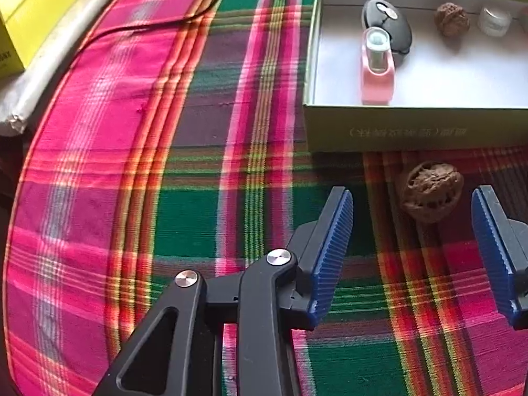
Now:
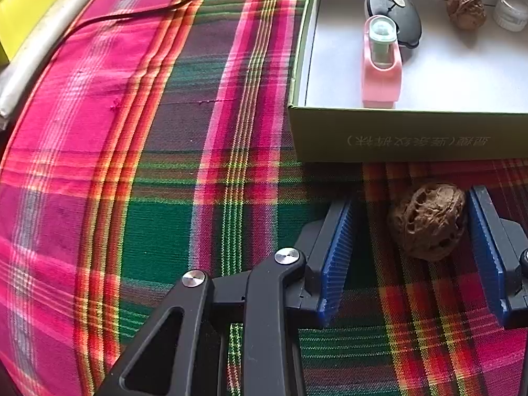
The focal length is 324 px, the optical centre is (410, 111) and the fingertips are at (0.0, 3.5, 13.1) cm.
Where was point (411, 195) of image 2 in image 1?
[403, 175]
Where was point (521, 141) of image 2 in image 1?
[497, 130]
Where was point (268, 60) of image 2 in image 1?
[279, 67]
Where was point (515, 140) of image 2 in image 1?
[491, 130]
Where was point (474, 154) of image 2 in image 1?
[457, 143]
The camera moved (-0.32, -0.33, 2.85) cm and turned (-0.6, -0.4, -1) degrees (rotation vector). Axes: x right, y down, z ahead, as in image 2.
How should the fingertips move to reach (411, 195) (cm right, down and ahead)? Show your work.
Same point in image 1: (403, 175)
Lens distortion: small
Corrected for the turn = (403, 175) rotated by (0.6, 0.4, 1) degrees = (404, 171)
Disparity in y = 171 - 195 = -24 px
Pixels from centre = 171 - 111 = 60 px
Depth = (focal length * move down - pixels from centre * move ahead) / disparity = (324 * (-0.33) - 60 * 2.85) / (-24) = (-106.92 - 171) / (-24) = -277.92 / (-24) = 11.6 cm
Right of the camera = (x - centre x) * depth / focal length = (411 - 410) * 11.6 / 324 = 0.0 cm
Down from the camera = (y - centre y) * depth / focal length = (195 - 111) * 11.6 / 324 = 3.0 cm
From the fingertips = (right, down, depth) - fingertips = (0.0, 3.0, 11.6) - (0.0, 3.5, 13.1) = (0.0, -0.5, -1.5) cm
Would closing now pinch that exact spot? yes
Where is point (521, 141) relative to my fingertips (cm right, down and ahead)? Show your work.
Same point in image 1: (497, 130)
Lens distortion: too large to triangulate
Estimated depth ≈ 13.9 cm
Right of the camera ≈ 5.0 cm
Down from the camera ≈ 1.3 cm
From the fingertips = (right, down, depth) - fingertips = (5.0, 1.3, 13.9) - (0.0, 3.5, 13.1) = (5.0, -2.2, 0.8) cm
Would closing now pinch that exact spot? no
